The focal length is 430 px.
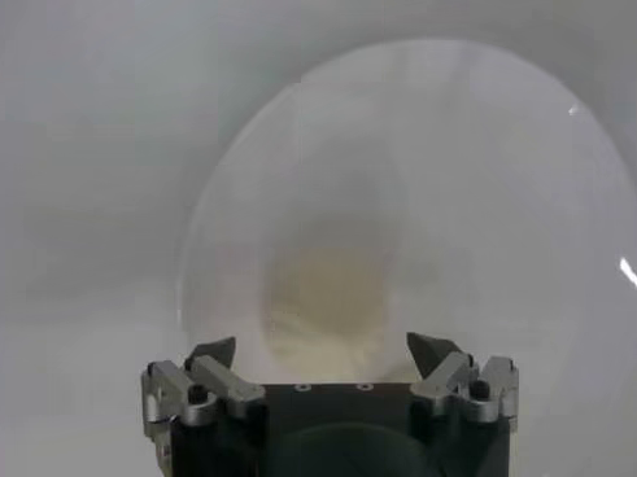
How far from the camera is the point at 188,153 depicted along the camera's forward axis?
244 mm

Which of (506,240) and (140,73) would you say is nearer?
(140,73)

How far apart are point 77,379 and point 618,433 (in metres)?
0.387

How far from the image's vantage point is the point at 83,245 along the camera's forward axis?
23.5 centimetres

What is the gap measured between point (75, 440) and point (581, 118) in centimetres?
36.6

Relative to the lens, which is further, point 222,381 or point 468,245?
point 468,245

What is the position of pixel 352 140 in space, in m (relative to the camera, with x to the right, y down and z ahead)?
(0.020, -0.058, 0.256)

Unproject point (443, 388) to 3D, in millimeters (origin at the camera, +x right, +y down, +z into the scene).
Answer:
(45, 54, 155)

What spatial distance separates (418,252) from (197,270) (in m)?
0.138

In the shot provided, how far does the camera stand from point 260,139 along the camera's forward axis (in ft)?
0.772

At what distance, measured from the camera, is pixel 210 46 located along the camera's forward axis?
24.3cm

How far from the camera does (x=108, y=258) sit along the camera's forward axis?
0.238 meters

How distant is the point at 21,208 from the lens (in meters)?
0.227

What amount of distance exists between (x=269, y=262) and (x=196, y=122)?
91mm

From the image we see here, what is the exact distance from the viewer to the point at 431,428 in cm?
14.2

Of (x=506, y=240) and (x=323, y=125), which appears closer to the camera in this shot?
(x=323, y=125)

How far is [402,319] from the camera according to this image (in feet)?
0.914

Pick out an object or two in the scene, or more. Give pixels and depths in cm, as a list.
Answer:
- baozi (327,302): 26.5 cm
